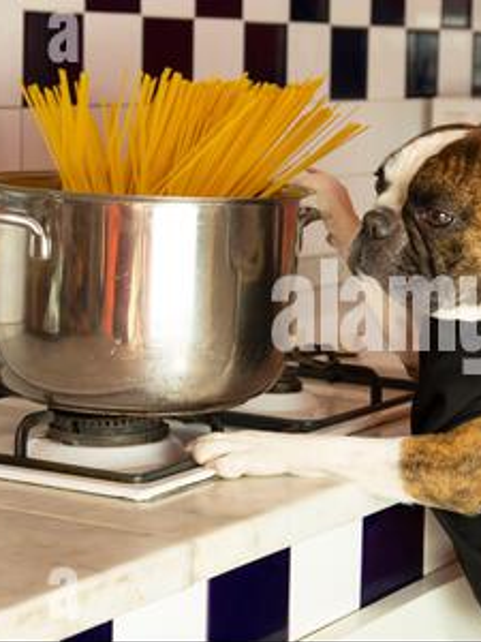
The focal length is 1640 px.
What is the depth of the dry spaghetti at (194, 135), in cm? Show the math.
Edges: (33, 120), (365, 128)
Actual size ≈ 29.8 cm
Size in the image = √((365 - 33)² + (128 - 120)²) = 332 px
Depth = focal length × actual size / size in the image = 1640 × 29.8 / 332 = 147.2 cm
